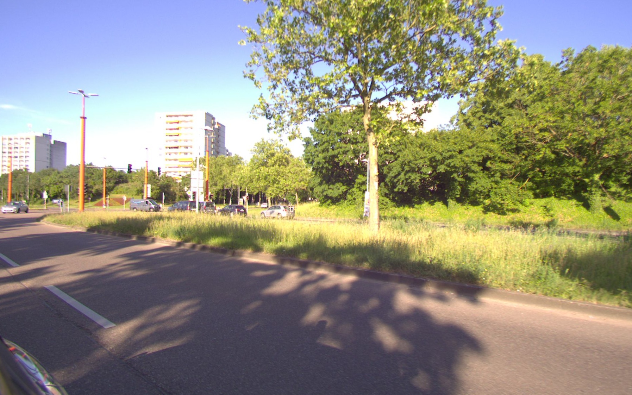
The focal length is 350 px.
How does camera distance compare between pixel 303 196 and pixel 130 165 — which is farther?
pixel 303 196

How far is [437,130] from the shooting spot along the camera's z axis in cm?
3263

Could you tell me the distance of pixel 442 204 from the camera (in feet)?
118

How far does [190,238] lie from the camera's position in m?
11.0

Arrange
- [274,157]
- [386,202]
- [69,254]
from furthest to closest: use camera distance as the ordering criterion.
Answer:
[274,157], [386,202], [69,254]

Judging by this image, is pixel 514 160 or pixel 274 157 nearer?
pixel 514 160

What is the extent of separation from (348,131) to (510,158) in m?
16.2

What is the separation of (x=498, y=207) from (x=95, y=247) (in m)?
31.6

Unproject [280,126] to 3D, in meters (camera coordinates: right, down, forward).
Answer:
(-1.35, -2.62, 13.43)

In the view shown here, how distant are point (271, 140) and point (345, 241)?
72.1 metres

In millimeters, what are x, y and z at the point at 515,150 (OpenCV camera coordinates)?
(18490, -4239, 32596)

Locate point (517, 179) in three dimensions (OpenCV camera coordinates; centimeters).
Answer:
(1812, -158, 3159)

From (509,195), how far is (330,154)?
17.7m

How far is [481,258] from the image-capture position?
6.84 meters

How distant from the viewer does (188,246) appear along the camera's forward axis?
34.3 feet

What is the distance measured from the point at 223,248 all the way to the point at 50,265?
3.87 m

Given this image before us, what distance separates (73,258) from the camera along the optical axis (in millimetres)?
9251

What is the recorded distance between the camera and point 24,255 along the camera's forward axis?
985cm

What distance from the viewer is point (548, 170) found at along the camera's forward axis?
30.9 metres

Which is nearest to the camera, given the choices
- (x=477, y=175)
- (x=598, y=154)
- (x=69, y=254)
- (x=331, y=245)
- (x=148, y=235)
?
(x=331, y=245)

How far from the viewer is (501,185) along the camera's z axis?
2918cm

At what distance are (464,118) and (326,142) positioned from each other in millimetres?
17313

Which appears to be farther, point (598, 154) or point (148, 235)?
point (598, 154)
